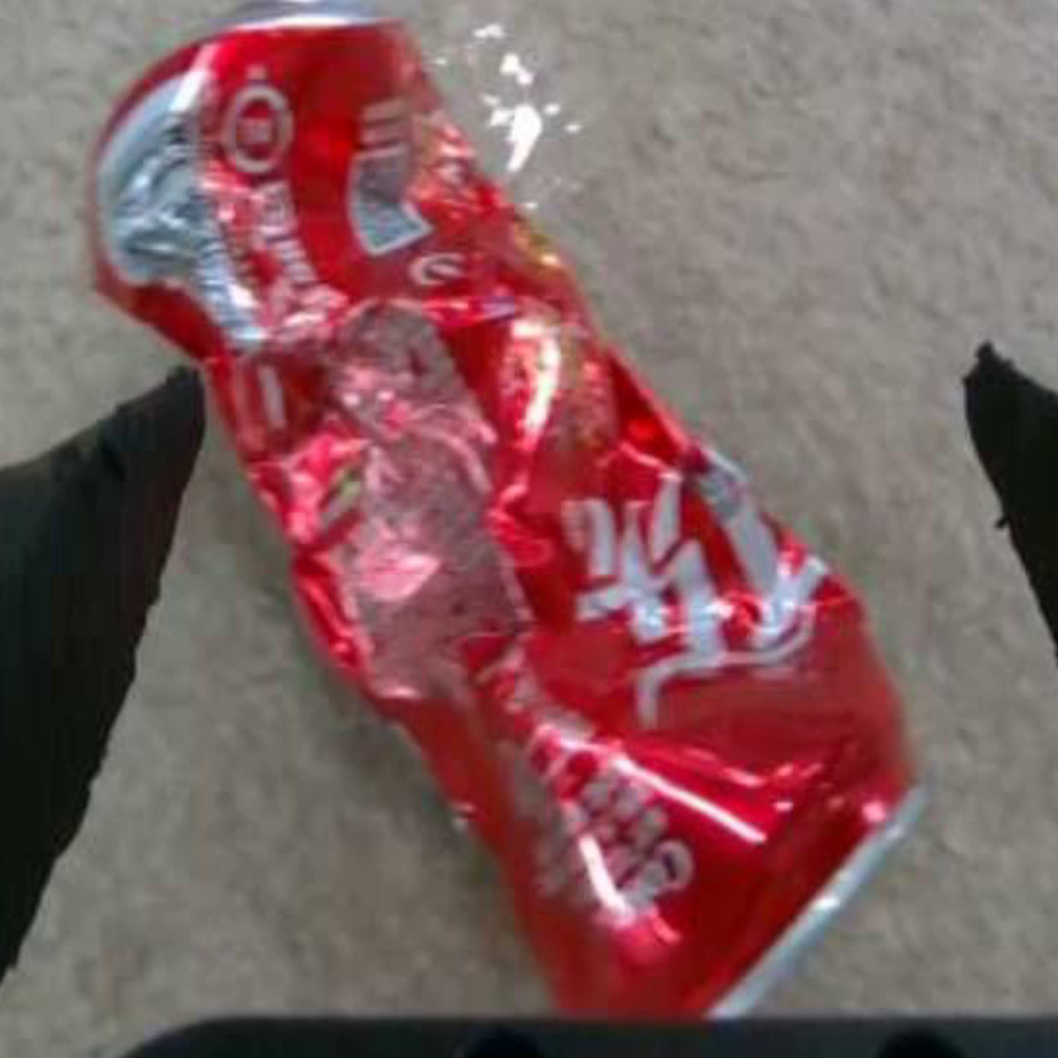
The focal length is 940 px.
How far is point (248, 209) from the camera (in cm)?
13.4
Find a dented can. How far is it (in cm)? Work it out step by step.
Position in the image: (494, 525)
Edge pixels: (311, 630), (656, 398)
Span in pixels = sqrt((656 - 311)^2 + (630 - 398)^2) = 416 px
Real span: about 6.1 cm
Distance from the camera = focal length * real span / span in pixels = 940 * 6.1 / 416 = 13.8 cm
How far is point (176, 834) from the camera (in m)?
0.15
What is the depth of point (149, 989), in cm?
14.2
